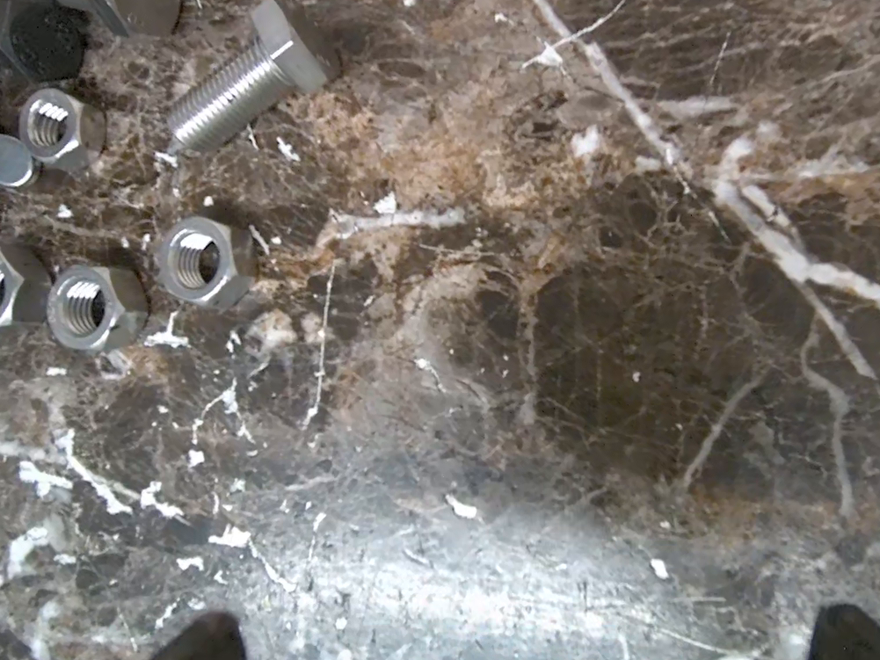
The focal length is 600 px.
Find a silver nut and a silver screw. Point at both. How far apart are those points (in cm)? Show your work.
Silver nut: at (100, 310), depth ≈ 18.9 cm
Silver screw: at (287, 61), depth ≈ 16.3 cm
Offset in the image plane ≈ 9.5 cm
Depth offset = 18.9 − 16.3 = 2.6 cm
Total distance = √(offset in the image plane² + depth offset²) = √(9.5² + 2.6²) = 9.8 cm
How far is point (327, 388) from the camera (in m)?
0.180
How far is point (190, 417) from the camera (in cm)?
18.6
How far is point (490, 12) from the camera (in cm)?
17.6
